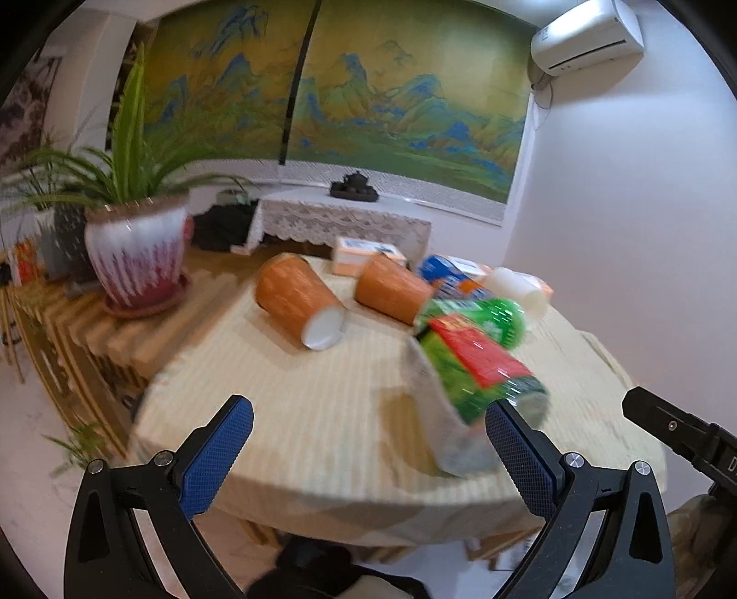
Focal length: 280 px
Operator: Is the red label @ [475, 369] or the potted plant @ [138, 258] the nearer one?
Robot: the red label
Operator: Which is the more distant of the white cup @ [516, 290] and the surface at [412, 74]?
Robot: the surface at [412, 74]
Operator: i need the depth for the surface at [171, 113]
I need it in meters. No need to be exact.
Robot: roughly 1.31 meters
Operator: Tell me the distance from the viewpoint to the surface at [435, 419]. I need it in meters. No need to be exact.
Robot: roughly 0.17 meters
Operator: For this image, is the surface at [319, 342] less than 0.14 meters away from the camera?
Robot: no
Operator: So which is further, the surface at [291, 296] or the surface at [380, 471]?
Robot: the surface at [291, 296]
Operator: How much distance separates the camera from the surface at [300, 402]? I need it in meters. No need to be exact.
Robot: roughly 0.21 meters
